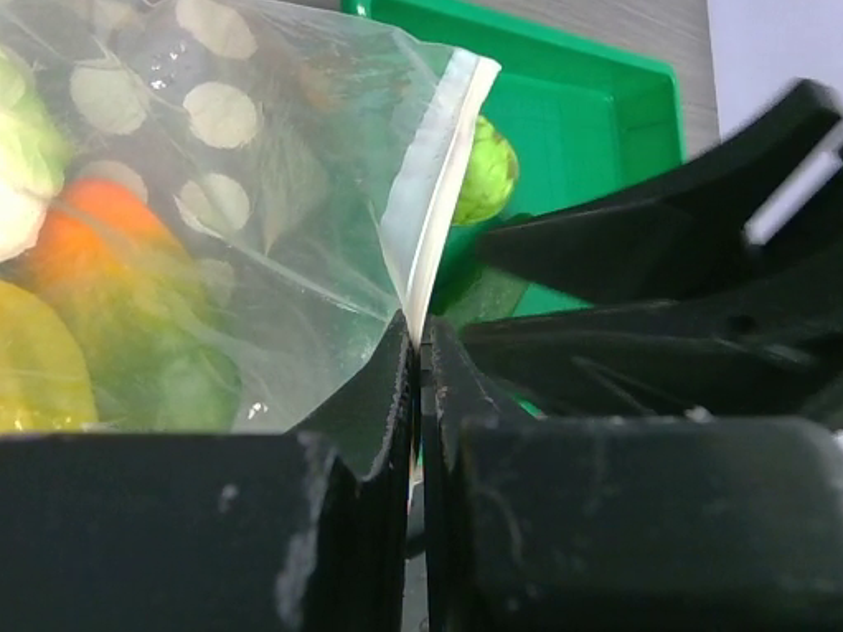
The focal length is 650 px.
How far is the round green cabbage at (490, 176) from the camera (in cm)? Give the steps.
True span ~ 5.4 cm
Endpoints: (479, 222), (501, 132)
Span in the image = sqrt((501 - 479)**2 + (222 - 132)**2) = 93 px
Distance from the camera = focal length * true span / span in the image = 650 * 5.4 / 93 = 37.7 cm
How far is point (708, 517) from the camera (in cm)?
3.1
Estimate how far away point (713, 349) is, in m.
0.161
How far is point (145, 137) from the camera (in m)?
0.254
